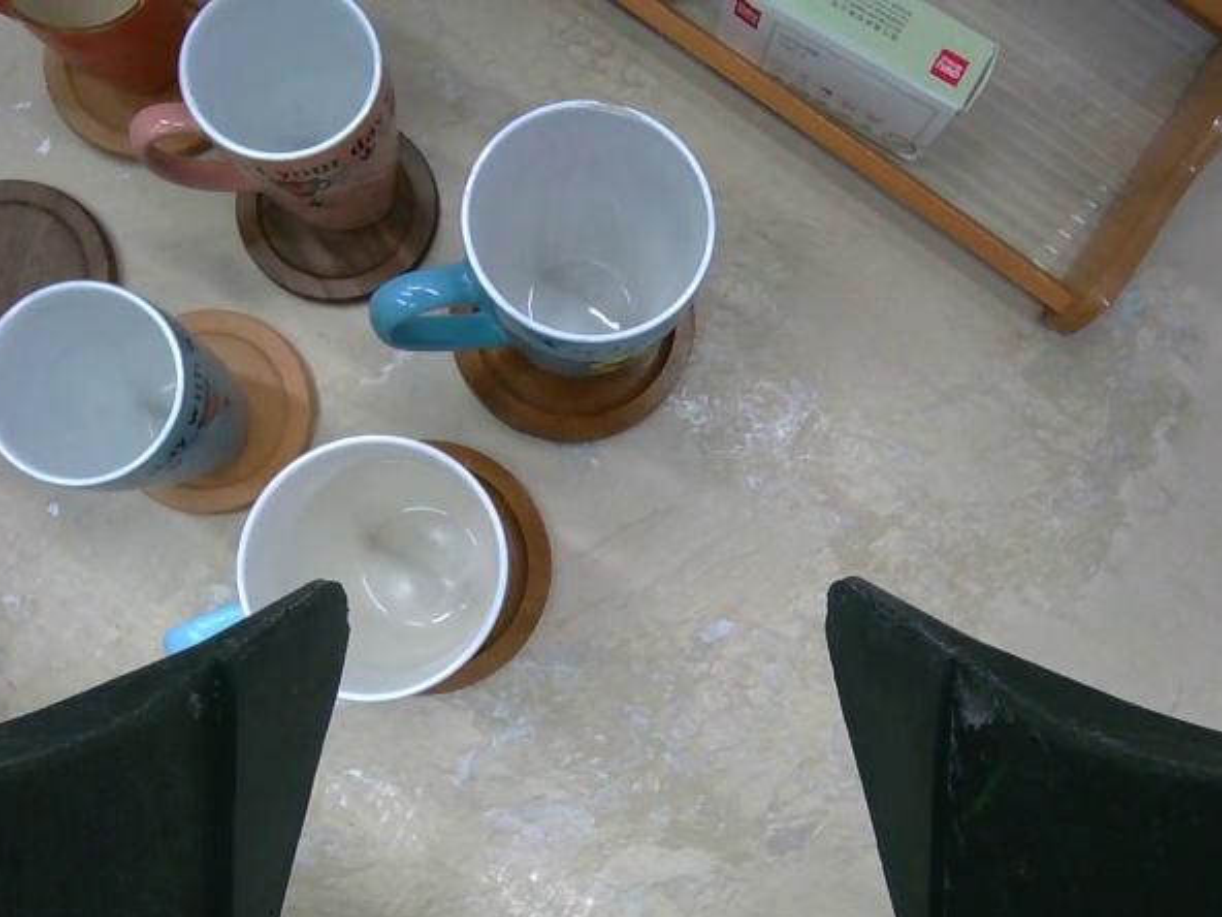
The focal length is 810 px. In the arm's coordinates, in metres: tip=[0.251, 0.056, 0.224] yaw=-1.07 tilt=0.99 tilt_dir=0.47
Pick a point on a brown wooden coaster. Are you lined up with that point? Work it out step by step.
Brown wooden coaster: pixel (263, 362)
Where the gripper would land if it went straight down: (564, 590)
Gap right in the picture ≈ -0.134 m
Gap up in the picture ≈ 0.101 m
Picture right, in the arm's axes = (cos(yaw), sin(yaw)) = (cos(-1.07), sin(-1.07)) = (0.480, -0.877)
Picture up, in the arm's axes = (-sin(yaw), cos(yaw)) = (0.877, 0.480)
Move = gap right · picture right + gap up · picture up = -0.134 · (0.480, -0.877) + 0.101 · (0.877, 0.480) = (0.024, 0.166) m
Target = tip + move = (0.251, 0.056) + (0.024, 0.166) = (0.275, 0.222) m
Distance to move = √(0.024² + 0.166²) = 0.168 m
Lined up (within 0.02 m)? 0.168 ≥ 0.02, so no
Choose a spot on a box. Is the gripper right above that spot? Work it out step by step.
Box: pixel (892, 67)
Where the gripper would land if it went straight down: (564, 590)
Gap right in the picture ≈ 0.132 m
Gap up in the picture ≈ 0.213 m
Picture right, in the arm's axes = (cos(yaw), sin(yaw)) = (cos(-1.07), sin(-1.07)) = (0.480, -0.877)
Picture up, in the arm's axes = (-sin(yaw), cos(yaw)) = (0.877, 0.480)
Move = gap right · picture right + gap up · picture up = 0.132 · (0.480, -0.877) + 0.213 · (0.877, 0.480) = (0.250, -0.014) m
Target = tip + move = (0.251, 0.056) + (0.250, -0.014) = (0.501, 0.042) m
Distance to move = √(0.250² + (-0.014)²) = 0.250 m
Lined up (within 0.02 m)? 0.250 ≥ 0.02, so no
